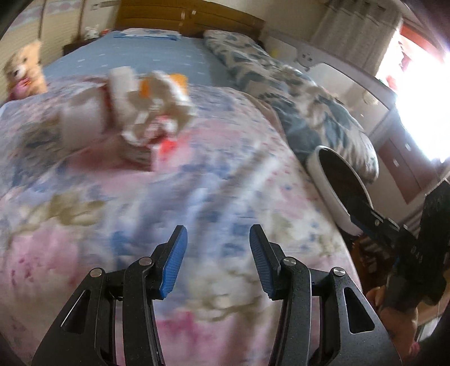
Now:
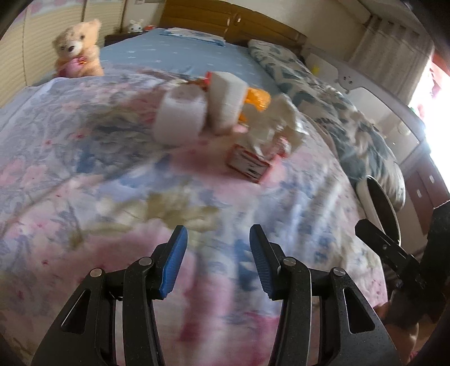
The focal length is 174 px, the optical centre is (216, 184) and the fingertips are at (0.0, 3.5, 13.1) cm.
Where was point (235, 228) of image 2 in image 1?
[116, 220]
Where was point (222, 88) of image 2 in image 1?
[112, 84]
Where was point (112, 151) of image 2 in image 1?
[33, 163]
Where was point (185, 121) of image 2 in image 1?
[81, 123]
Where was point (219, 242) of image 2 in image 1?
[98, 235]
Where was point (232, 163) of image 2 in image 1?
[122, 154]
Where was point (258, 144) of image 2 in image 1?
[131, 130]
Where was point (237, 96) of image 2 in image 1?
[128, 88]
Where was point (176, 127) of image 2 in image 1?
[75, 131]
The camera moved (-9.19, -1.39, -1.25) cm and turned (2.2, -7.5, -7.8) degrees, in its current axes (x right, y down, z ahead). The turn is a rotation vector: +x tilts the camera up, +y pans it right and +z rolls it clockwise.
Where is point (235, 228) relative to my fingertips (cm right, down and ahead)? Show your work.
Match in image 1: (116, 220)
Lens distortion: too large to triangulate
Depth by eye ≈ 15.5 cm
Right of the camera = (x − centre x) × depth ÷ focal length = (235 − 216) × 15.5 ÷ 174 = 1.7 cm
Down from the camera = (y − centre y) × depth ÷ focal length = (228 − 184) × 15.5 ÷ 174 = 3.9 cm
From the fingertips = (right, down, depth) − fingertips = (1.7, 3.9, 15.5) − (0.0, 3.5, 13.1) = (1.7, 0.4, 2.4) cm
Between the fingers? no
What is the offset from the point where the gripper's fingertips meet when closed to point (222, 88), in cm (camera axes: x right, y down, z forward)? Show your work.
Match in image 1: (112, 84)
Lens distortion: too large to triangulate
Depth by eye ≈ 18.0 cm
Right of the camera ≈ 0.6 cm
Down from the camera ≈ -11.2 cm
From the fingertips = (right, down, depth) − fingertips = (0.6, -11.2, 18.0) − (0.0, 3.5, 13.1) = (0.6, -14.7, 4.9) cm
Between the fingers? no
